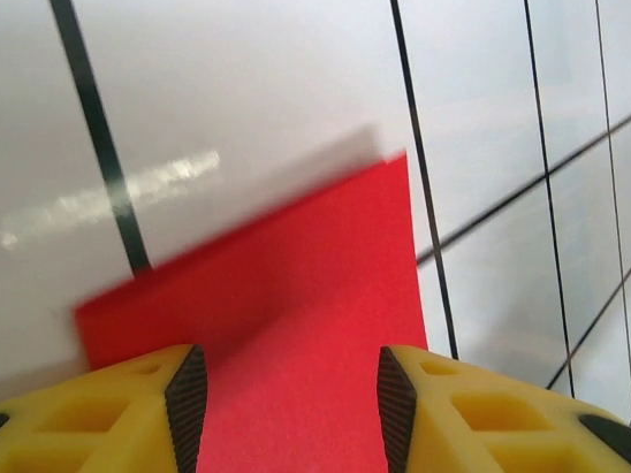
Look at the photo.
Only counting the approach direction, the paper at column 298, row 300 is forward of the fingertip plane by 2.5 centimetres.
The horizontal offset in the image from the tool tip to the paper at column 298, row 300 is 0.2 centimetres to the right.
